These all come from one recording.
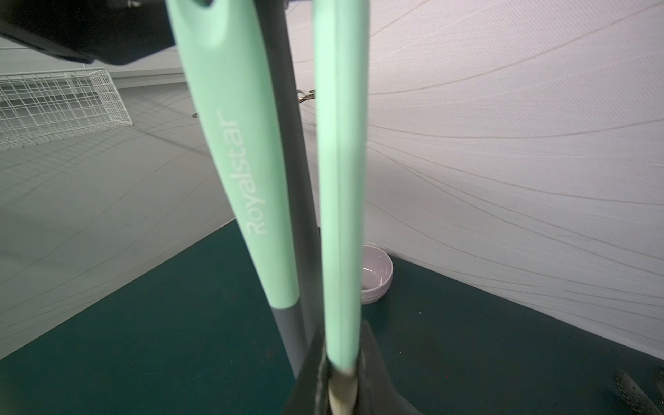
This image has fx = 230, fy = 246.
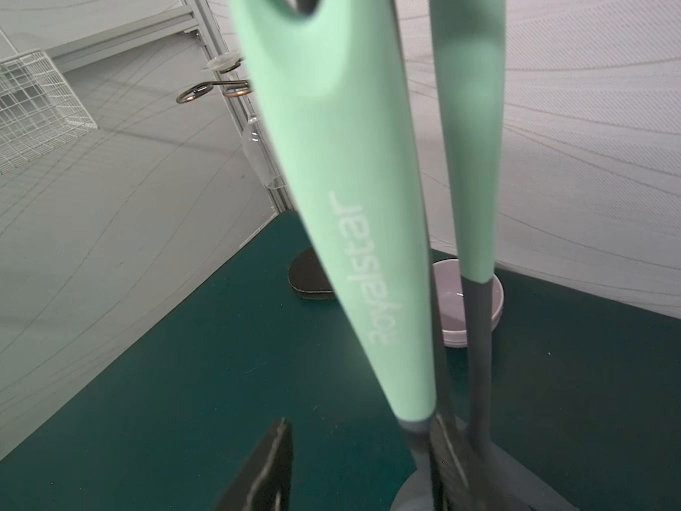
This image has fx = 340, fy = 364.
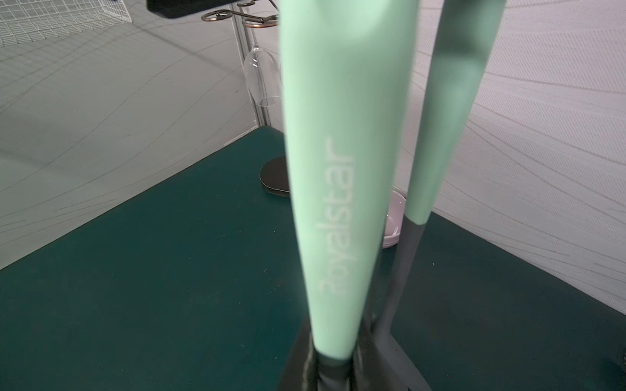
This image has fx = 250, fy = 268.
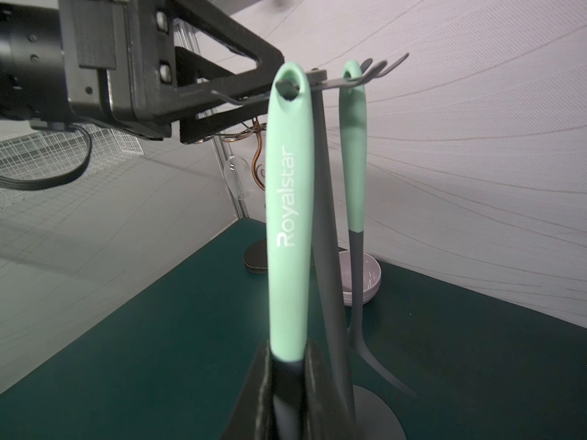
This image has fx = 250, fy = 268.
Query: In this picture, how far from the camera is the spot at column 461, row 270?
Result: 511 millimetres.
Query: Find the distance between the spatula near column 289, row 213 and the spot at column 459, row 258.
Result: 548 millimetres.
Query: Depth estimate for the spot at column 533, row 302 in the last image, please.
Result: 449 millimetres.
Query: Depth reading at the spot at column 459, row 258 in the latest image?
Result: 502 millimetres.
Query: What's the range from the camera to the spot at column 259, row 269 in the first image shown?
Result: 86 millimetres.
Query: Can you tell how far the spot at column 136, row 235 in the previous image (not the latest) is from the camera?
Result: 536 millimetres.
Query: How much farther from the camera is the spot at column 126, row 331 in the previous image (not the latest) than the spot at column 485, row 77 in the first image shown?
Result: 59 millimetres.
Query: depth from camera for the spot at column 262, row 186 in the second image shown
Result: 776 millimetres.
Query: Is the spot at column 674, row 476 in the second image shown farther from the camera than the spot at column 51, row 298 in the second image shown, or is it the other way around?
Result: The spot at column 51, row 298 in the second image shown.
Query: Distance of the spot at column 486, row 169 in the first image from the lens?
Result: 393 millimetres.
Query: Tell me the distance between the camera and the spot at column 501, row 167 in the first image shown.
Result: 377 millimetres.
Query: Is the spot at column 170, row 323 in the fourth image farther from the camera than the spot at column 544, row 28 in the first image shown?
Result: Yep.
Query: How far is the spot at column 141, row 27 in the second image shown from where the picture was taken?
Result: 537 millimetres.
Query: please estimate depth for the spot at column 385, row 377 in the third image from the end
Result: 89 millimetres.
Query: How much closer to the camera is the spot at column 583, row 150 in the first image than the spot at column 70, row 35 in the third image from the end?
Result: 184 millimetres.
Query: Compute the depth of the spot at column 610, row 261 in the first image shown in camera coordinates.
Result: 335 millimetres.
